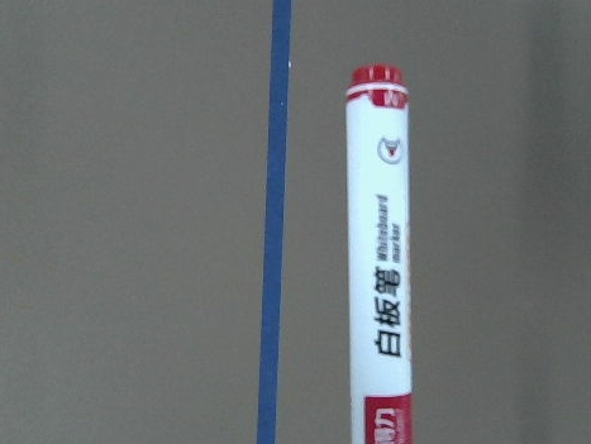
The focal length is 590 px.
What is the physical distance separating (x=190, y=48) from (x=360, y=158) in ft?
0.730

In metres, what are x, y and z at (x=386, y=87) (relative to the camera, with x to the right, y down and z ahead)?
(0.021, -0.031, 0.136)

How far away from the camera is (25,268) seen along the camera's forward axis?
33.0 cm

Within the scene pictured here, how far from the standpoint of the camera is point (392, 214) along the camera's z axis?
0.443 feet

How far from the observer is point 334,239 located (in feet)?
1.096

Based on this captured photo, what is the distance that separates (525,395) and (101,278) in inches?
9.93

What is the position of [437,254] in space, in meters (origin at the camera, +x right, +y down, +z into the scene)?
(0.082, 0.019, 0.336)

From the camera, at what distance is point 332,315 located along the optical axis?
1.096ft

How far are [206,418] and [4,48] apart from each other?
0.228 metres

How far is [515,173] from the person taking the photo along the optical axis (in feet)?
1.107

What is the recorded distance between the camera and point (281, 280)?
33.4 cm

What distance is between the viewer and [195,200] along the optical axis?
0.332 m

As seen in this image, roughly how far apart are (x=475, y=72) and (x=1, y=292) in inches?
11.45

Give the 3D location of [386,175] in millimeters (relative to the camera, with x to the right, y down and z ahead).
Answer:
(21, -11, 135)

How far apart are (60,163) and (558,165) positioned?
28.2 centimetres

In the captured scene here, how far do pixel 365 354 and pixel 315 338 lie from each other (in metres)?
0.203

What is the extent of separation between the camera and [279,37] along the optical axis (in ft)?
1.091

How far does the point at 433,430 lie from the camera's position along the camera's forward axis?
334 millimetres
